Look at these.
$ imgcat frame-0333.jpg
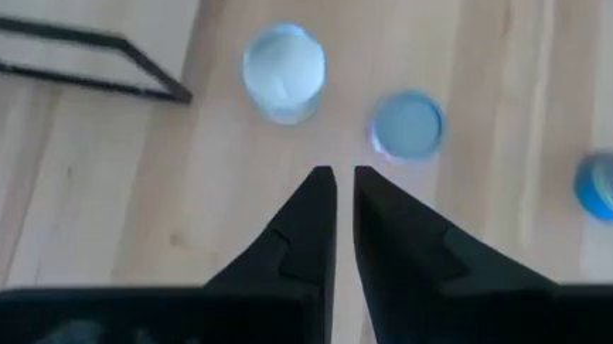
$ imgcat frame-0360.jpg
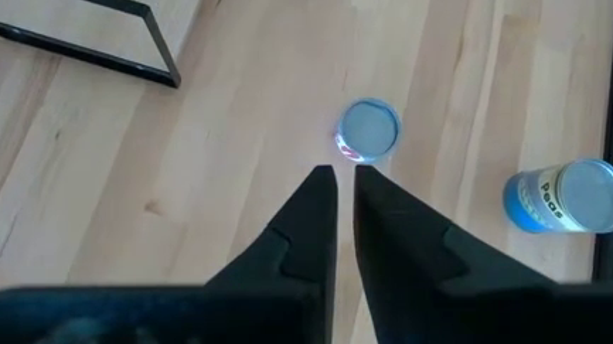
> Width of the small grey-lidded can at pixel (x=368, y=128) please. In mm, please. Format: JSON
{"answer_mm": 64}
